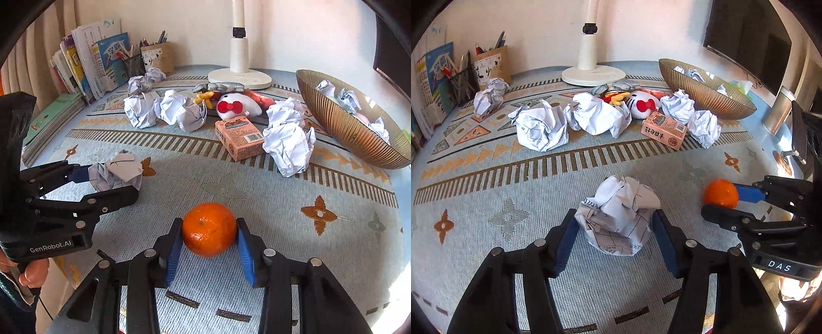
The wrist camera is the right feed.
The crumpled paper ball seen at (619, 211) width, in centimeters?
5.3cm
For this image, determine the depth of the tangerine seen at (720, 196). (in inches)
4.8in
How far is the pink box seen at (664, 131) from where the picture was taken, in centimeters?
18.7cm
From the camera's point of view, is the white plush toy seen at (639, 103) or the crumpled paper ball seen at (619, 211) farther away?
the white plush toy
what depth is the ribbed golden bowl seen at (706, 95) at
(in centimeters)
22.1cm
